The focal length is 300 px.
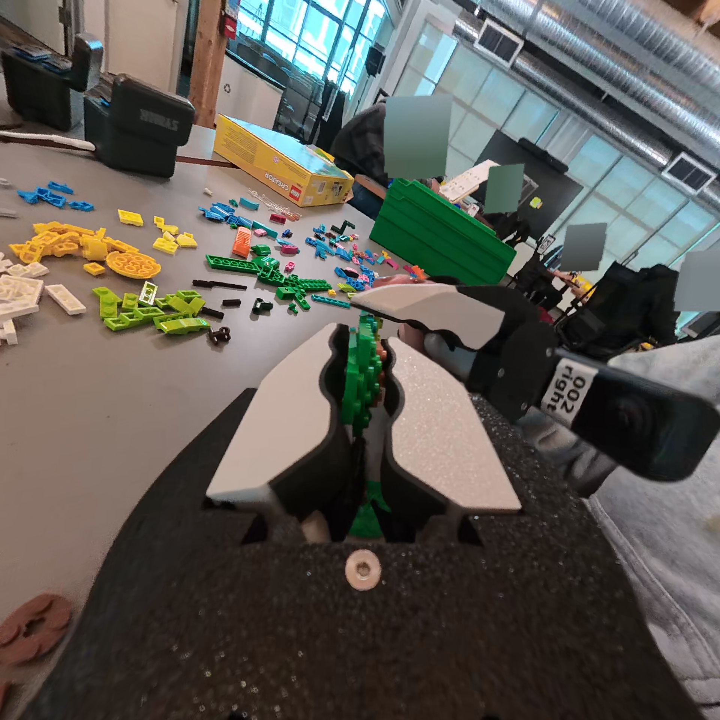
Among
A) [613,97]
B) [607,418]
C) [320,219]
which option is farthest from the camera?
[613,97]

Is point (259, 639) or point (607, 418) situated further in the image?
point (607, 418)

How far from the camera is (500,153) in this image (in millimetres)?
4798

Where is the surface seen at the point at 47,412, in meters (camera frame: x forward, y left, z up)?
(0.135, 0.140, -0.023)

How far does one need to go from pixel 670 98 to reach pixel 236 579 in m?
5.783

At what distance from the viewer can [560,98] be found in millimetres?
4574

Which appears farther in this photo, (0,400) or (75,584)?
(0,400)

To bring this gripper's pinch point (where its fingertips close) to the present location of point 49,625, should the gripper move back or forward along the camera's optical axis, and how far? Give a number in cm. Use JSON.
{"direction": "back", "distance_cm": 5.2}

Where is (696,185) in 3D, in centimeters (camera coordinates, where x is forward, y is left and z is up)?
(443.9, -495.2, 256.5)

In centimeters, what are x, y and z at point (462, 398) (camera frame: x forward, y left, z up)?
(9.1, -3.1, -1.2)

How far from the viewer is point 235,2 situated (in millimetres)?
2523

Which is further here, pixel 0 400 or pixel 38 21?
pixel 38 21

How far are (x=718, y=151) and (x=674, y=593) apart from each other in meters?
5.992

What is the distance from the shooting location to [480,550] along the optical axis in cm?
5.2

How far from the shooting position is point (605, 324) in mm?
2343

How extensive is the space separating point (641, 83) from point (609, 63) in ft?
1.399

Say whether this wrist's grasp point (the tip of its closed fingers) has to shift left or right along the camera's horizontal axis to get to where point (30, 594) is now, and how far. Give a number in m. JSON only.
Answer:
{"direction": "left", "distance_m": 0.106}

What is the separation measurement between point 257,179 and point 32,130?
307 millimetres

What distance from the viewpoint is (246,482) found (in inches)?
2.61

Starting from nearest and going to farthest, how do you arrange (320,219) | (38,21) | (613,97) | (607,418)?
(607,418) → (320,219) → (38,21) → (613,97)

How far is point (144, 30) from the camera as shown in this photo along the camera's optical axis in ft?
10.817

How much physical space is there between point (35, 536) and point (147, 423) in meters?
0.055

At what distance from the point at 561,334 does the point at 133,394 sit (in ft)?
11.080

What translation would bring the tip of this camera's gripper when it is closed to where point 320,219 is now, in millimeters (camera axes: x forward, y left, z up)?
(426, 75, 255)

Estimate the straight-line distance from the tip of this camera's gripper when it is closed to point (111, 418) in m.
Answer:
0.126

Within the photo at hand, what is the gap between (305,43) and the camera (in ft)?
14.346

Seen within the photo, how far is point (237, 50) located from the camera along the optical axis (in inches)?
161.48
